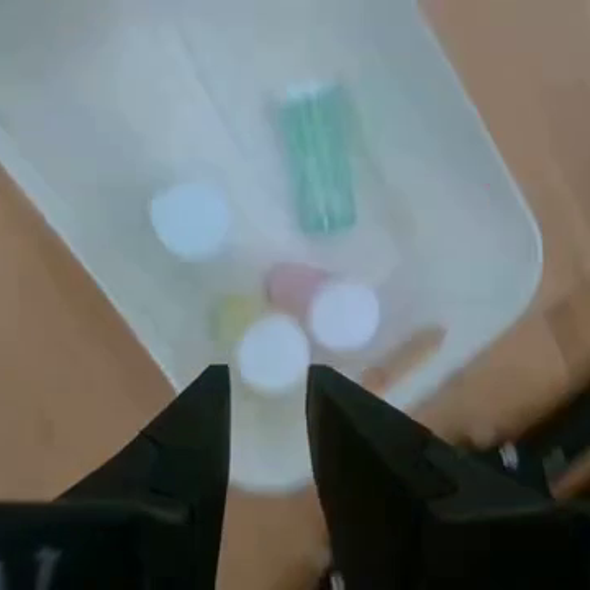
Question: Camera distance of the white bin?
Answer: 26.4 cm

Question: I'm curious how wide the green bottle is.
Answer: 3.3 cm

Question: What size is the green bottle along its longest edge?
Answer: 6.7 cm

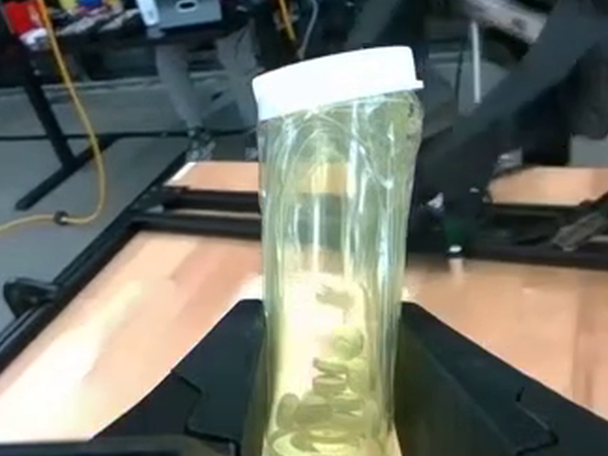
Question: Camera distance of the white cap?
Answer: 9.3 cm

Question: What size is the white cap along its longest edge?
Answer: 2.5 cm

